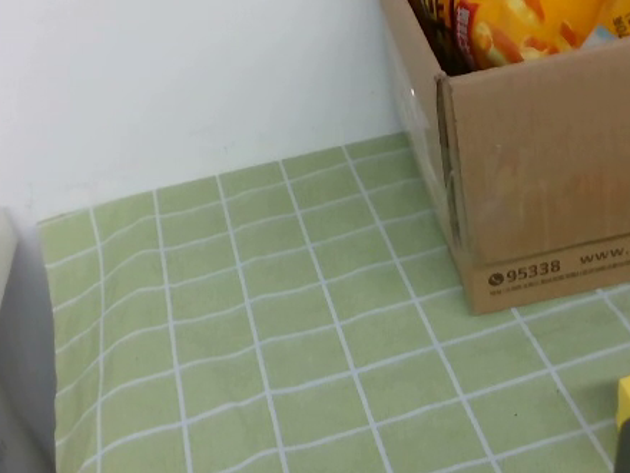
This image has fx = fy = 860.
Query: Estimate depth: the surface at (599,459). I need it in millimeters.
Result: around 416 millimeters
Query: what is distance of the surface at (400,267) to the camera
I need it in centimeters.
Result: around 57.0 centimeters
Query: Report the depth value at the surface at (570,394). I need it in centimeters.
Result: around 45.2 centimeters
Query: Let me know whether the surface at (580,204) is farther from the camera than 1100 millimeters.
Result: no
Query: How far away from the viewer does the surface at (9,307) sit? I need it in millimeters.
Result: around 732 millimeters
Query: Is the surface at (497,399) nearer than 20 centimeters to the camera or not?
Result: no
